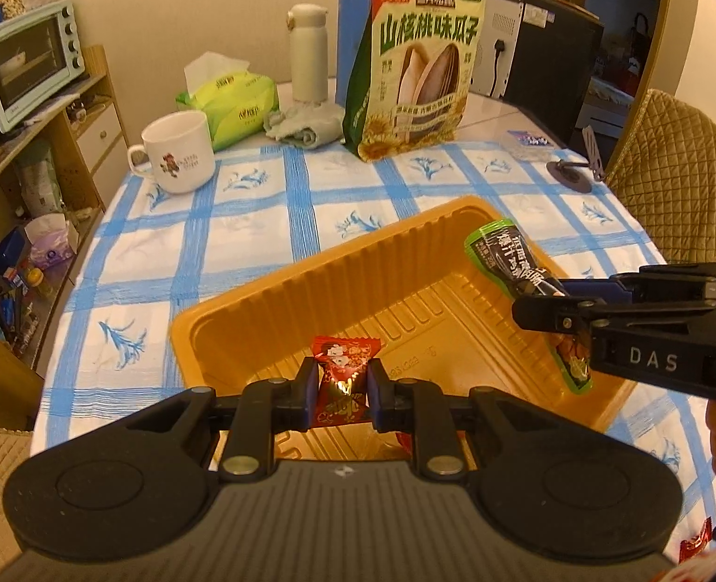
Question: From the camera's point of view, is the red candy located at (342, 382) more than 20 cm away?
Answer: No

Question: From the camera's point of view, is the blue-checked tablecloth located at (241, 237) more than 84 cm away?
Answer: No

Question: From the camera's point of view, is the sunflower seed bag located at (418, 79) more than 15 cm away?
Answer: Yes

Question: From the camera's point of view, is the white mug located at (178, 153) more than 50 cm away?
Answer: No

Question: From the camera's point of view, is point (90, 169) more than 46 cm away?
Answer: Yes

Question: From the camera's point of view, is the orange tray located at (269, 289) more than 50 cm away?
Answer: No

